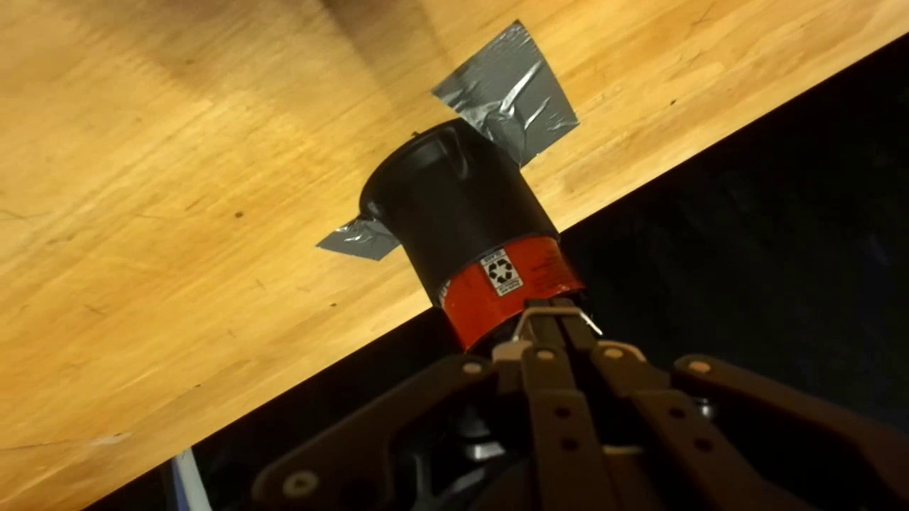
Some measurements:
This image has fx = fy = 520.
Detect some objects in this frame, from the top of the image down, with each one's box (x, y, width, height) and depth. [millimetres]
- silver duct tape: [432, 21, 147, 146]; 264 mm
- silver duct tape: [317, 217, 83, 43]; 327 mm

